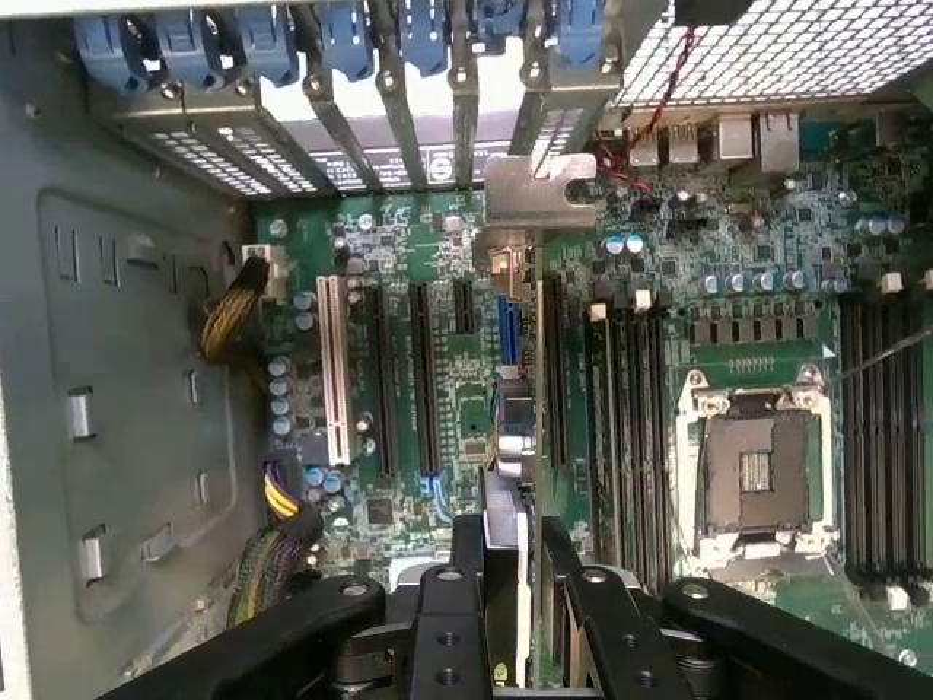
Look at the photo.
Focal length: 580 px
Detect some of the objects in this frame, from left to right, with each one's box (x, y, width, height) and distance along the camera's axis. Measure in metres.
blue plastic clip: [74, 15, 75, 80], 0.142 m
blue plastic clip: [155, 10, 70, 82], 0.144 m
blue plastic clip: [235, 6, 65, 80], 0.143 m
green motherboard: [257, 124, 676, 548], 0.272 m
blue plastic clip: [313, 1, 62, 81], 0.144 m
white PCI slot: [316, 276, 40, 189], 0.257 m
black RAM slot: [364, 287, 33, 191], 0.268 m
blue plastic clip: [398, 0, 51, 77], 0.144 m
black RAM slot: [410, 283, 30, 192], 0.267 m
blue plastic clip: [418, 477, 16, 20], 0.262 m
black RAM slot: [453, 280, 22, 55], 0.263 m
black RAM slot: [544, 276, 25, 192], 0.266 m
blue plastic clip: [555, 0, 49, 69], 0.144 m
black RAM slot: [582, 312, 29, 248], 0.271 m
red wire: [595, 26, 102, 168], 0.257 m
CPU socket: [675, 365, 163, 210], 0.275 m
black RAM slot: [840, 296, 90, 289], 0.274 m

